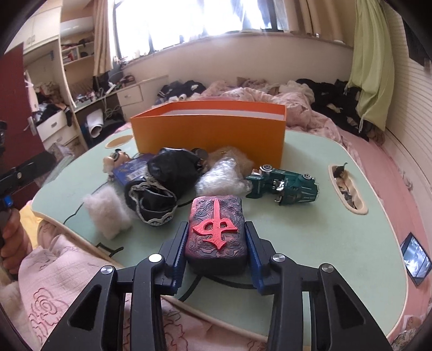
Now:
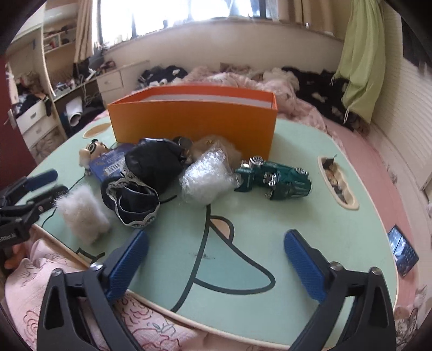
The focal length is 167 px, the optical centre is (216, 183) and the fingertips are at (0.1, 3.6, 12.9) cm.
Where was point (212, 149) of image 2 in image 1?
[225, 158]
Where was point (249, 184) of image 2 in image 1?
[259, 190]
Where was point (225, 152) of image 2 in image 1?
[237, 161]
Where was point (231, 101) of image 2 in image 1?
[246, 115]
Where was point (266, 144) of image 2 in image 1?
[277, 154]
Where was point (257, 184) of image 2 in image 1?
[268, 190]
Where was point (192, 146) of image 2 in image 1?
[208, 157]
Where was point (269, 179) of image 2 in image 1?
[277, 185]
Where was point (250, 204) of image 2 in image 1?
[261, 209]
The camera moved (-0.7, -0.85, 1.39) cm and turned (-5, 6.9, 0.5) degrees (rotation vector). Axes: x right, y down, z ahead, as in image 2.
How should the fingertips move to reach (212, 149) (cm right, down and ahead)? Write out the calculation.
Match in image 1: (225, 158)
Lens distortion: small
With the camera's turn undone = (225, 158) rotated by (5, -6.9, -0.5) degrees = (205, 143)
Shift in x = 205 - 212 = -7 px, too small to triangulate
Depth by eye: about 13.9 cm
Right of the camera = (x - centre x) * depth / focal length = (212 - 216) * 13.9 / 167 = -0.3 cm
Down from the camera = (y - centre y) * depth / focal length = (149 - 183) * 13.9 / 167 = -2.8 cm
Offset = (right, down, depth) - fingertips = (-0.3, -2.8, 13.9) - (0.1, 3.6, 12.9) = (-0.4, -6.4, 1.0) cm
Between the fingers? no
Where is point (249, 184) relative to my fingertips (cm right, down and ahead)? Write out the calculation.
Match in image 1: (259, 190)
Lens distortion: too large to triangulate
Depth by eye: about 14.8 cm
Right of the camera = (x - centre x) * depth / focal length = (249 - 216) * 14.8 / 167 = 2.9 cm
Down from the camera = (y - centre y) * depth / focal length = (184 - 183) * 14.8 / 167 = 0.1 cm
Offset = (right, down, depth) - fingertips = (2.9, 0.1, 14.8) - (0.1, 3.6, 12.9) = (2.8, -3.5, 1.9) cm
Between the fingers? no
